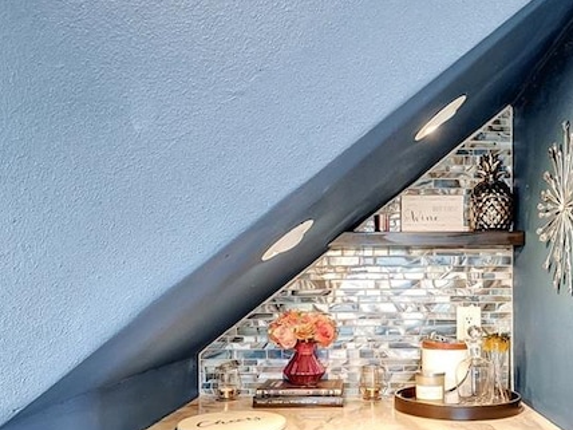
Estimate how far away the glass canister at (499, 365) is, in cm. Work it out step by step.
Edges: (496, 332), (496, 399)
Real size ≈ 22.6 cm
Apparent size = 399 - 332 = 67 px
Focal length ≈ 650 px
Depth = focal length × real size / apparent size = 650 × 22.6 / 67 = 219.3 cm
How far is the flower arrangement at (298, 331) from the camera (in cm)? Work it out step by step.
Edges: (268, 332), (336, 327)
Real size ≈ 24.3 cm
Apparent size = √((336 - 268)² + (332 - 327)²) = 68 px
Depth = focal length × real size / apparent size = 650 × 24.3 / 68 = 232.3 cm
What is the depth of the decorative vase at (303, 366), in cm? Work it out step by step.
Edges: (304, 339), (304, 387)
Real size ≈ 17.5 cm
Apparent size = 387 - 339 = 48 px
Depth = focal length × real size / apparent size = 650 × 17.5 / 48 = 237.0 cm
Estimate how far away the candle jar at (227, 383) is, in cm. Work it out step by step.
Edges: (228, 360), (227, 401)
Real size ≈ 15.5 cm
Apparent size = √((228 - 227)² + (401 - 360)²) = 41 px
Depth = focal length × real size / apparent size = 650 × 15.5 / 41 = 245.7 cm
